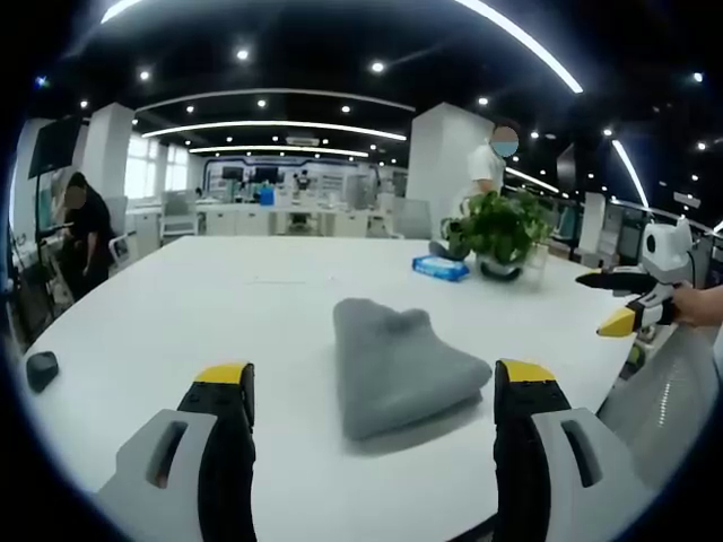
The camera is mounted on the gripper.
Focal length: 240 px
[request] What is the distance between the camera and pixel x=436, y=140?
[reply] 3.52 metres.
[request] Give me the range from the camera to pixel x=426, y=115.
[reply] 3.74 metres.
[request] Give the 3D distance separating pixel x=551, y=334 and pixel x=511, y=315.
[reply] 0.11 metres.
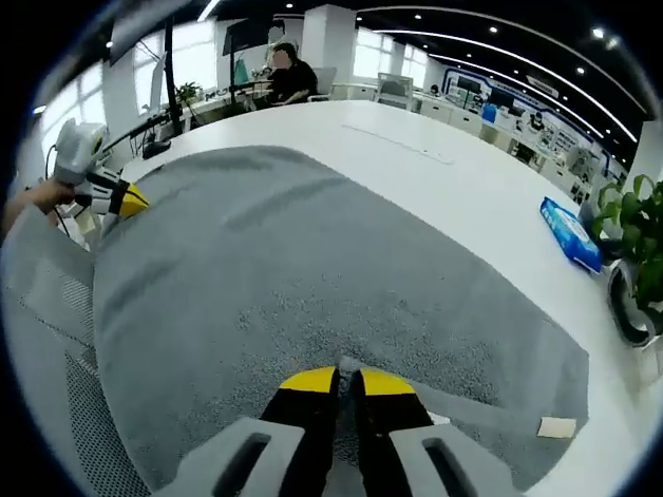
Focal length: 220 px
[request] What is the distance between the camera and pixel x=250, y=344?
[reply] 0.13 metres.
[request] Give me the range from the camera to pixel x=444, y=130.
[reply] 0.67 metres.
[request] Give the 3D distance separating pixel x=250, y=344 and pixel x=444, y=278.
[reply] 0.16 metres.
